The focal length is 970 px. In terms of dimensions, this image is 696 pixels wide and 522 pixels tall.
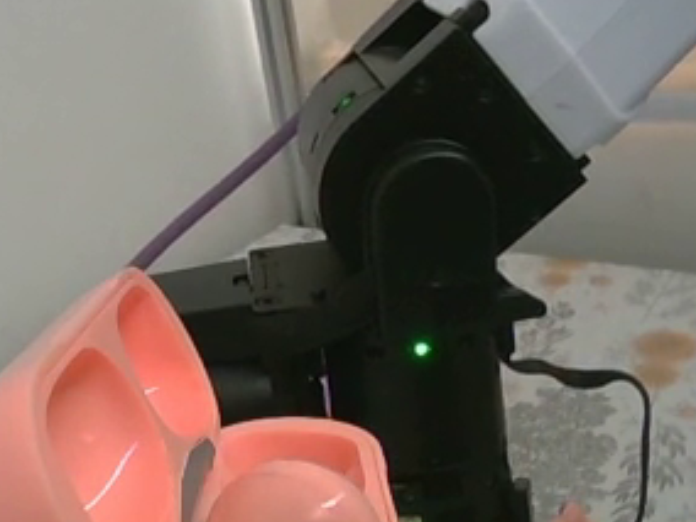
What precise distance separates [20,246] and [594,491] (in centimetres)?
51.6

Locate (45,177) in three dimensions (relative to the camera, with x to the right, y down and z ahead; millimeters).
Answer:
(-266, -73, 831)

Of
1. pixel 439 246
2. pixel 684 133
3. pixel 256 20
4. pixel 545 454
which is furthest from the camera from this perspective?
pixel 256 20

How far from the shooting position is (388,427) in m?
0.298

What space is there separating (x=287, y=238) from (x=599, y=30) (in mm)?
771

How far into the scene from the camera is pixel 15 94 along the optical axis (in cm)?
79.5

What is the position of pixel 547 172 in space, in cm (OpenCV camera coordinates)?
(5.4, -2.4, 26.8)

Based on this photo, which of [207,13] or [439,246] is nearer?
[439,246]

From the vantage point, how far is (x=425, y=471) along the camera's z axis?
29.7cm

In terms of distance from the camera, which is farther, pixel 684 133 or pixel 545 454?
pixel 684 133

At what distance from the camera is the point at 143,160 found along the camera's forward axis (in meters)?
0.921

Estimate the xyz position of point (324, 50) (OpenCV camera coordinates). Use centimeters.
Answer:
(-2.6, -22.2, 102.5)

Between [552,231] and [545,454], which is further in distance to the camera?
[552,231]

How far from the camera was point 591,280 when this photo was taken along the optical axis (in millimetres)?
814

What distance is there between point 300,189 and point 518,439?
50.6 centimetres

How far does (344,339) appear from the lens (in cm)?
30.0

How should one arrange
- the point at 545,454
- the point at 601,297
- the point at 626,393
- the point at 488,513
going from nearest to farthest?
the point at 488,513 → the point at 545,454 → the point at 626,393 → the point at 601,297

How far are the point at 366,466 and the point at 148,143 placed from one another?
0.863m

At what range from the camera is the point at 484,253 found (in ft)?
0.852

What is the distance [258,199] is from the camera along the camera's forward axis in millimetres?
1059

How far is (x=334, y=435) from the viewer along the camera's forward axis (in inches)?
3.97

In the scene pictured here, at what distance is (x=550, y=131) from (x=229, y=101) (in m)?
0.776

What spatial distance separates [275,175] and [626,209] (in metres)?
0.369
